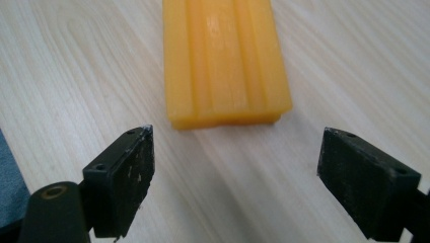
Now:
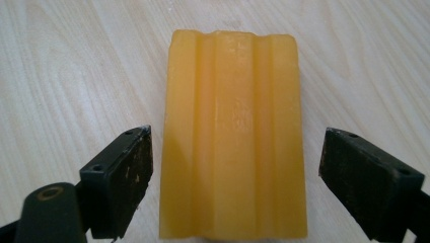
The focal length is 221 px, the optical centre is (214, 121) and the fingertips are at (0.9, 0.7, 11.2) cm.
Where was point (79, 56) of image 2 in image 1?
[83, 10]
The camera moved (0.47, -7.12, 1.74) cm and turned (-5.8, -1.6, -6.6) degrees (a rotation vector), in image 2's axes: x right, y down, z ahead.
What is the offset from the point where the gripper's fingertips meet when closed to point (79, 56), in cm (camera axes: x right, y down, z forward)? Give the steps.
In image 1: (83, 10)
Lens distortion: small
Without the rotation = (83, 10) rotated by (5.8, 1.6, 6.6) degrees = (99, -33)
Parallax in y = -33 - 56 = -89 px
Pixels from centre = -33 - 121 = -154 px
Depth = (focal length · move down - pixels from centre · move ahead) / parallax = (221 · (-7.12) - (-154) · 1.74) / (-89) = (-1573.52 - (-267.96)) / (-89) = -1305.56 / (-89) = 14.7 cm
Right of the camera = (x - centre x) · depth / focal length = (79 - 214) · 14.7 / 221 = -9.0 cm
Down from the camera = (y - centre y) · depth / focal length = (56 - 121) · 14.7 / 221 = -4.3 cm
From the fingertips = (right, down, depth) - fingertips = (-9.0, -4.3, 14.7) - (0.9, 0.7, 11.2) = (-9.9, -5.0, 3.5) cm
Between the fingers? no
